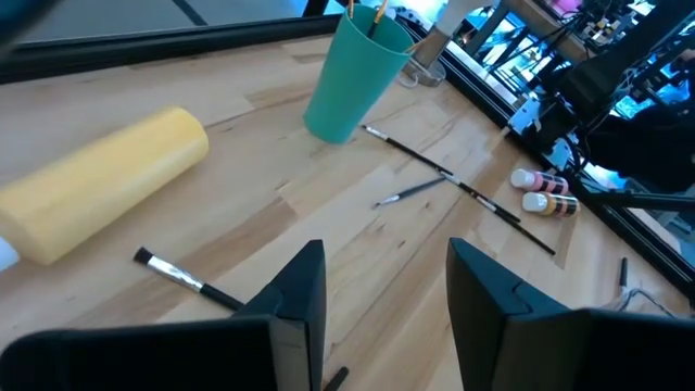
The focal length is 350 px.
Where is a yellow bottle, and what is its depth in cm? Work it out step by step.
Pixel: (66, 201)
Edges: (79, 149), (113, 220)
Size in the image = √((113 − 79)² + (220 − 149)²) = 79 px
True size ≈ 4.9 cm
Distance from the camera = focal length × true size / size in the image = 350 × 4.9 / 79 = 21.7 cm
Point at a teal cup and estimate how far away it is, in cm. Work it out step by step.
Pixel: (365, 61)
Edges: (325, 63), (382, 91)
Size in the image = √((382 − 325)² + (91 − 63)²) = 64 px
True size ≈ 6.4 cm
Distance from the camera = focal length × true size / size in the image = 350 × 6.4 / 64 = 35.0 cm
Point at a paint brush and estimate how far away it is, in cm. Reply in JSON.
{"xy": [177, 275], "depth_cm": 24.8}
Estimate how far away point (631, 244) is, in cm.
60.3
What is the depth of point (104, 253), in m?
0.236
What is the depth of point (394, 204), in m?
0.395
